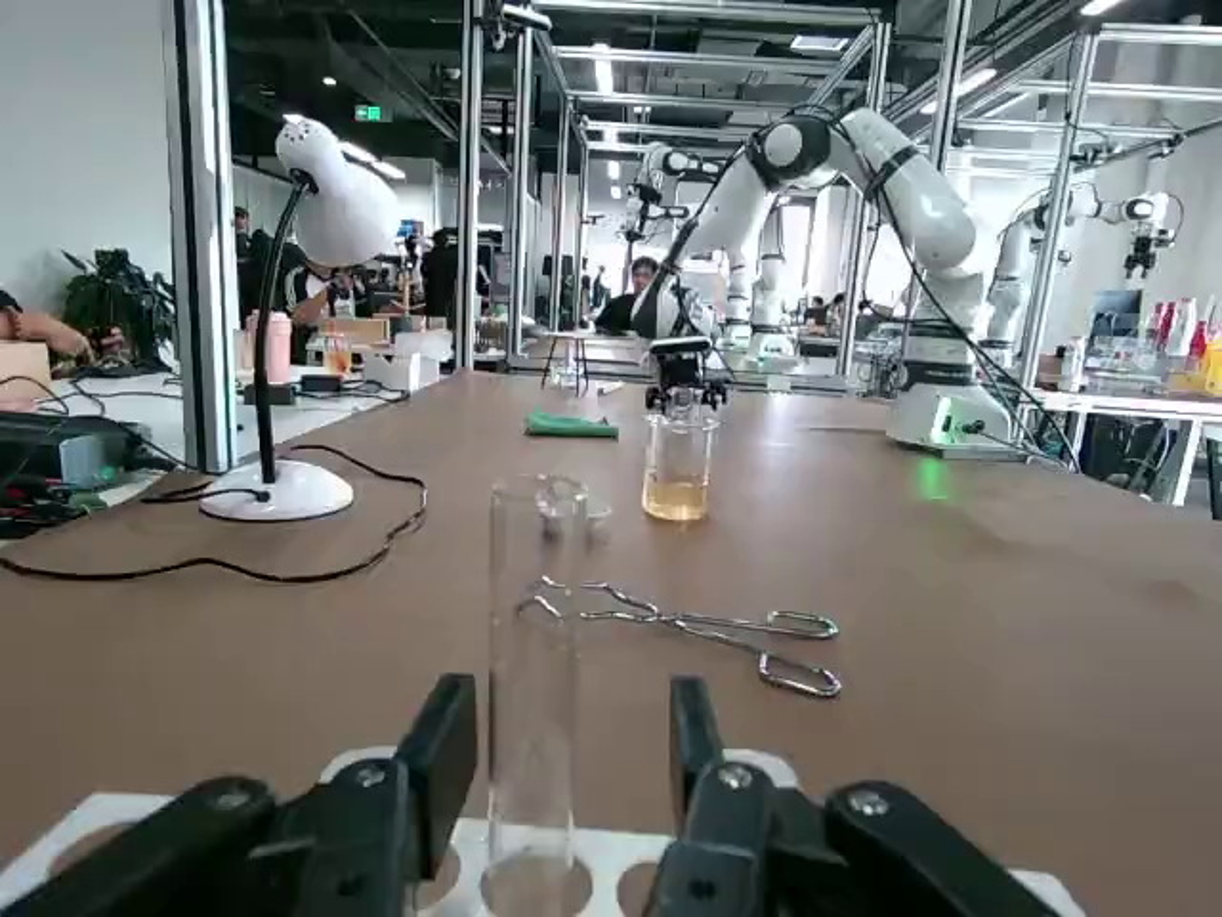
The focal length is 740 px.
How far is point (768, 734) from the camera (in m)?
0.385
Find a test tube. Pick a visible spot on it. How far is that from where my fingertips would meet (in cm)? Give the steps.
Where the fingertips would meet: at (575, 709), depth: about 15.6 cm
Test tube: at (537, 511), depth: about 13.9 cm
Ahead = object depth - fingertip depth = 13.9 - 15.6 = -1.7 cm
Right of the fingertips: about -0.6 cm
Down from the fingertips: about -4.3 cm
Distance = sqrt(ahead^2 + right^2 + down^2) = sqrt((-1.7)^2 + (-0.6)^2 + (-4.3)^2) = 4.7 cm
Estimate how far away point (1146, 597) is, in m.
0.619
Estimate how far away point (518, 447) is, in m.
1.064
